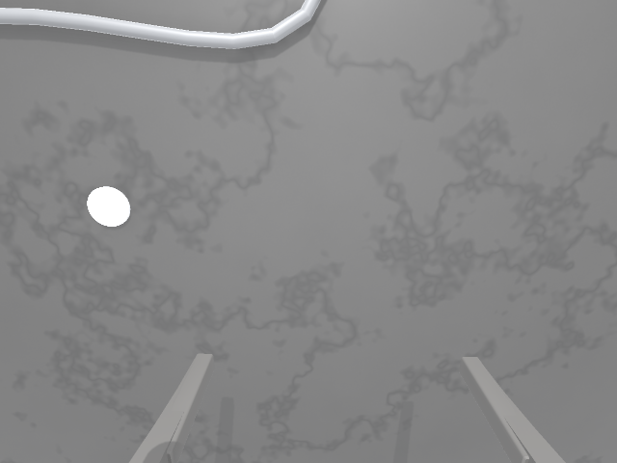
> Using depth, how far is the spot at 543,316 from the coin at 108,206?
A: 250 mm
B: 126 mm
A
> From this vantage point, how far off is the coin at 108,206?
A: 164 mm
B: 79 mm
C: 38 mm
A
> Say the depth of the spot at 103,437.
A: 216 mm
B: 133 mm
A
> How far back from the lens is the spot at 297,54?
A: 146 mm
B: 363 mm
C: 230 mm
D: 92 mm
A
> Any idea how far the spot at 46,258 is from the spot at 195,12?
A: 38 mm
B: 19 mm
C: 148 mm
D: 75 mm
C
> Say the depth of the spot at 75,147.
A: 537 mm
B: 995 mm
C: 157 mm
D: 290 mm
C
